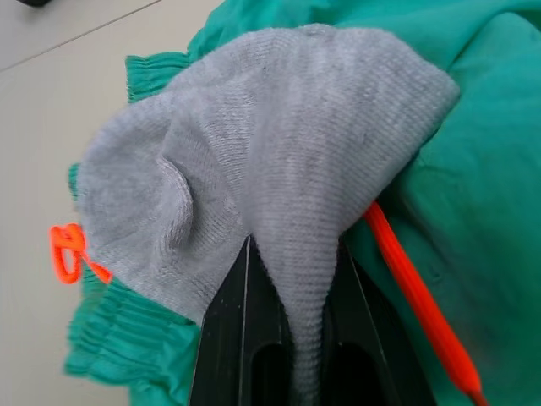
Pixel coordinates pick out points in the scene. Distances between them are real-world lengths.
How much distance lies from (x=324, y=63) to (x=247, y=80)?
3.2 cm

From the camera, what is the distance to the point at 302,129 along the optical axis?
6.5 centimetres

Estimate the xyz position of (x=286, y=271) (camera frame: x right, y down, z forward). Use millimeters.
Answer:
(3, 13, 61)

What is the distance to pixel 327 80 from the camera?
6.8cm

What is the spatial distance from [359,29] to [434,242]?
0.048 m

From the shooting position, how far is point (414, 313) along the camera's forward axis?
6.8 centimetres

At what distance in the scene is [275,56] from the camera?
0.091m

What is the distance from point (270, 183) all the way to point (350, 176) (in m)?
0.016

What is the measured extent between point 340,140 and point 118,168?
0.079 m

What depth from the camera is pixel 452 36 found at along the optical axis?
0.248 ft

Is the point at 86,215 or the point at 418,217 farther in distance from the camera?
the point at 86,215

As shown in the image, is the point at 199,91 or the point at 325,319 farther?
the point at 199,91

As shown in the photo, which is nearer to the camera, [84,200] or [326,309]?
[326,309]

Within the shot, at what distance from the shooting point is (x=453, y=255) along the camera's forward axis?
6.6 centimetres

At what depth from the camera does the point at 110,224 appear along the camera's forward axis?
0.345 feet

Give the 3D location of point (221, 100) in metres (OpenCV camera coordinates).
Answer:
(-0.015, -0.029, 0.099)

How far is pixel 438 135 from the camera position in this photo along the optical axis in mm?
67

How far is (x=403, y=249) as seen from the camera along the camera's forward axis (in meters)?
0.073

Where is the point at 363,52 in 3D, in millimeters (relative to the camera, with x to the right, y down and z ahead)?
(19, -30, 68)

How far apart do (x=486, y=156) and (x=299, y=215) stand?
3.6 centimetres
